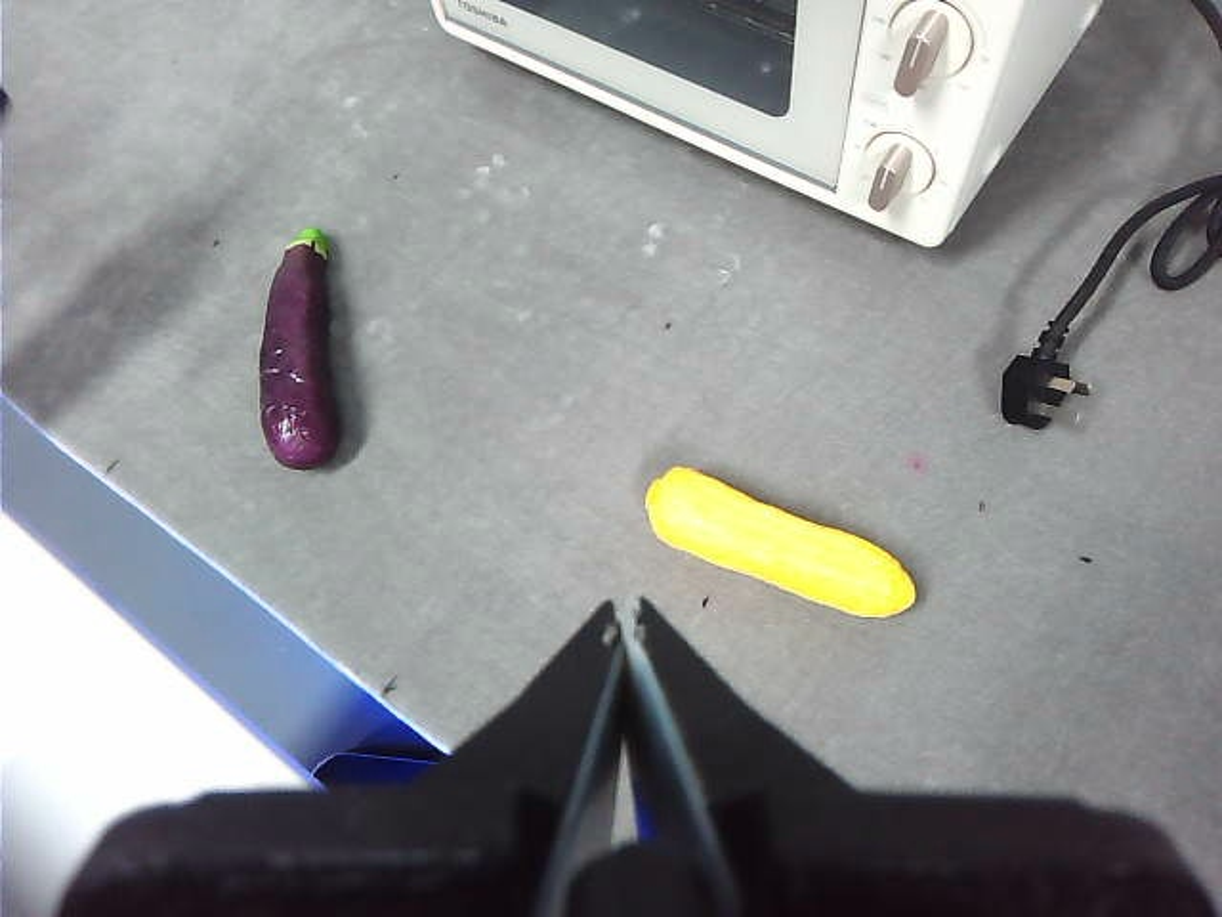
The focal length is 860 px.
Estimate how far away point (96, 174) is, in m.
0.588
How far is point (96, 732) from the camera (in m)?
0.428
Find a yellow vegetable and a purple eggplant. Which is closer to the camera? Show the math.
Yellow vegetable: pixel (778, 541), depth: about 40.1 cm
Purple eggplant: pixel (298, 352), depth: about 47.1 cm
Comparison: 40.1 < 47.1
Closer: yellow vegetable
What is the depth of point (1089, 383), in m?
0.457
